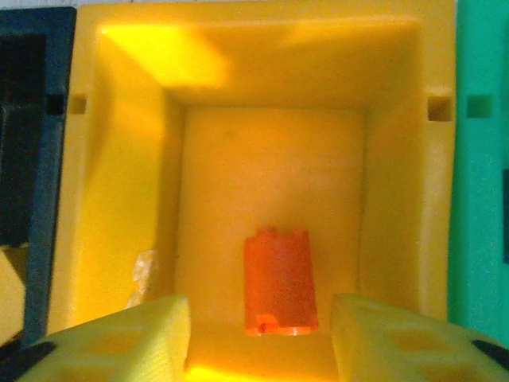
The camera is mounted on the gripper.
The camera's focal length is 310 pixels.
Operator: If this image were displayed normally, would the part of the black bin at column 48, row 207 show up on the left or right half? Format: JSON
Robot: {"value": "left"}
Operator: For someone behind the camera facing the same way, is the black bin at column 48, row 207 on their right-hand side? Format: JSON
Robot: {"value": "no"}
Operator: Would turning the camera right swing it toward or away from the green bin at column 477, row 199? Format: JSON
Robot: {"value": "toward"}
